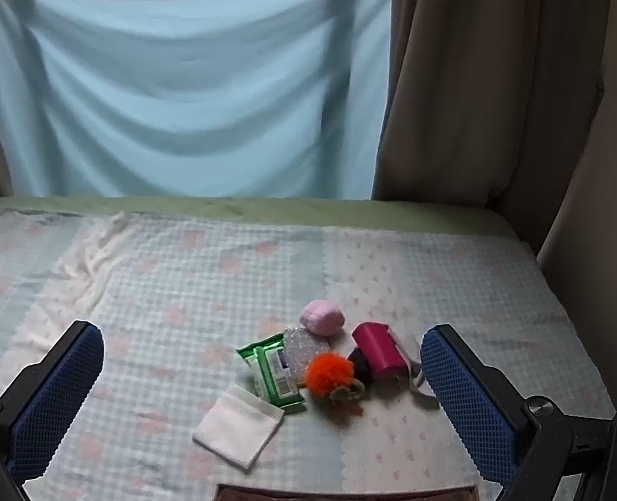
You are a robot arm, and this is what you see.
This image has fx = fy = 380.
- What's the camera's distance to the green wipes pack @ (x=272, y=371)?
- Approximately 55.1 cm.
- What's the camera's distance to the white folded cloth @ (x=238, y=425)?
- Approximately 51.2 cm.
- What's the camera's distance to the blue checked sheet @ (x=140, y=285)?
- Approximately 69.0 cm.
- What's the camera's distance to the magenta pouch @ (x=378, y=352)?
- Approximately 58.1 cm.
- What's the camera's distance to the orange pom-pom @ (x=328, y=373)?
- Approximately 53.3 cm.
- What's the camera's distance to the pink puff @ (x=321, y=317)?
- Approximately 61.8 cm.
